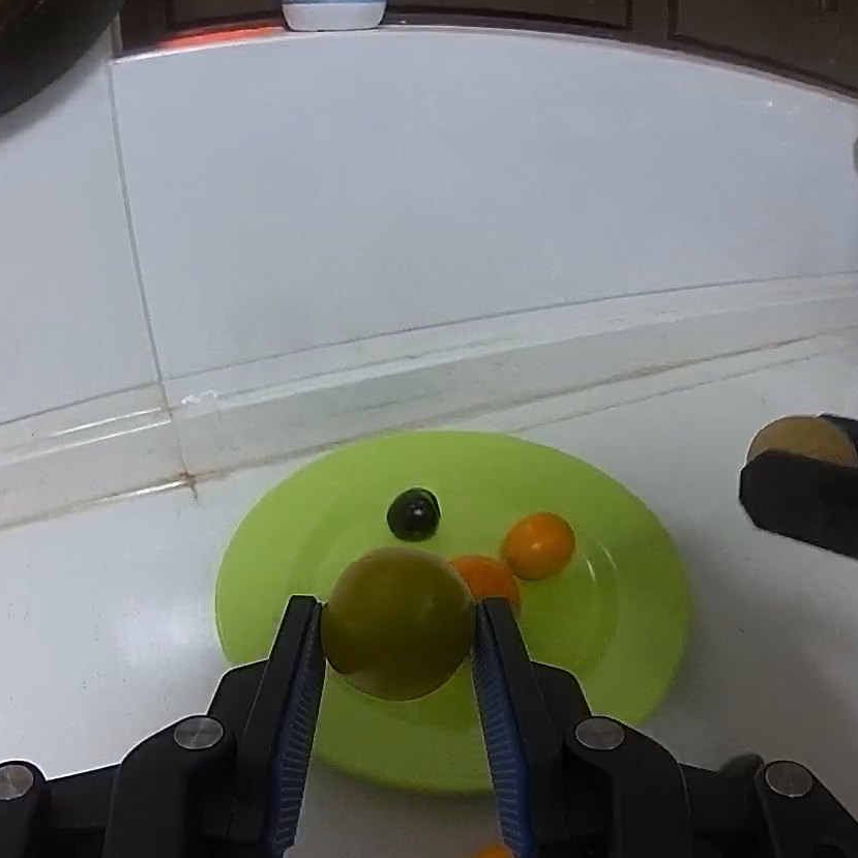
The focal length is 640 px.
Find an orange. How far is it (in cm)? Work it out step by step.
Pixel: (539, 542)
Endpoints: (524, 517), (553, 575)
Size in pixels = sqrt((553 - 524)^2 + (575 - 517)^2) = 65 px
Real size ≈ 3.0 cm
Depth = focal length * real size / size in pixels = 640 * 3.0 / 65 = 29.5 cm
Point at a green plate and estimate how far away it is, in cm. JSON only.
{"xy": [609, 617], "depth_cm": 27.0}
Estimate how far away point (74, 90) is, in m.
0.242
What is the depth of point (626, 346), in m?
0.446
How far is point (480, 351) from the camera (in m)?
0.406
